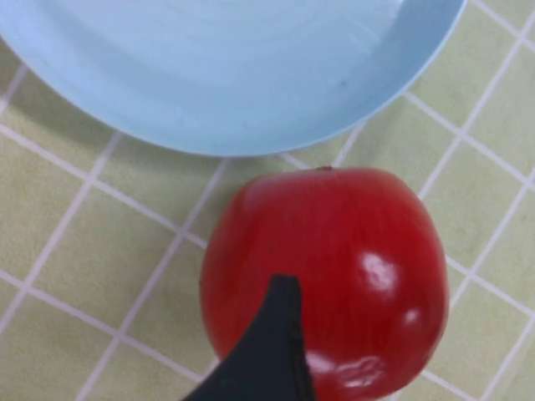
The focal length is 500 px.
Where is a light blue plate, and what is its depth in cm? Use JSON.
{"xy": [225, 67], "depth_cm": 19.1}
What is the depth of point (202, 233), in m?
0.200
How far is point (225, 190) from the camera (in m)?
0.199
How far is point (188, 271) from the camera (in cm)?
20.1
